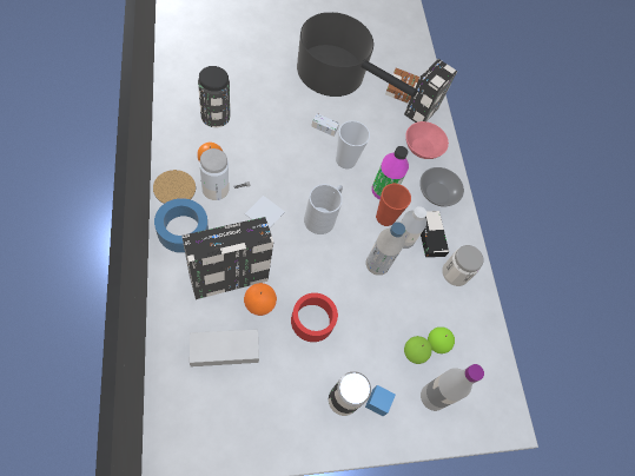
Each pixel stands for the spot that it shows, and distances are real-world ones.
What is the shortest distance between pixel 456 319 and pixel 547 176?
153.4 centimetres

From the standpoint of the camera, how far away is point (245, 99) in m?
1.456

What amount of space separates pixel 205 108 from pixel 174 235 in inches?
13.59

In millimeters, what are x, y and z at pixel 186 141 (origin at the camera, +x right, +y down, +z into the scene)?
(-329, -241, 1367)

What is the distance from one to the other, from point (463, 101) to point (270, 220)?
5.561 feet

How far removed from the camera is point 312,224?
1.267m

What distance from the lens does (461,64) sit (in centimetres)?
275.0

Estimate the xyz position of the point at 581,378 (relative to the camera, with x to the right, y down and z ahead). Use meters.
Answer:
(1.031, 0.550, 2.052)

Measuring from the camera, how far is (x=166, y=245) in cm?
121.2

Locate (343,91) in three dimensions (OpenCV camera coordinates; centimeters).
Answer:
(7.2, -40.5, 149.2)

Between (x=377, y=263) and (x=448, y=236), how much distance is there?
24.0cm

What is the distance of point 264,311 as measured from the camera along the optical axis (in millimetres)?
1145

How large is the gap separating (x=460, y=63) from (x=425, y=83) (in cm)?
152.6

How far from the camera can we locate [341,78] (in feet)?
4.728

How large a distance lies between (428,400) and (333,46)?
3.398 feet

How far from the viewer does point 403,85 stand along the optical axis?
137.4 centimetres

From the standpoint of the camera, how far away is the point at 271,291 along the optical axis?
3.784 ft

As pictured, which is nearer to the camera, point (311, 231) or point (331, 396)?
point (331, 396)

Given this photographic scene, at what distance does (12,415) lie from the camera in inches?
67.99
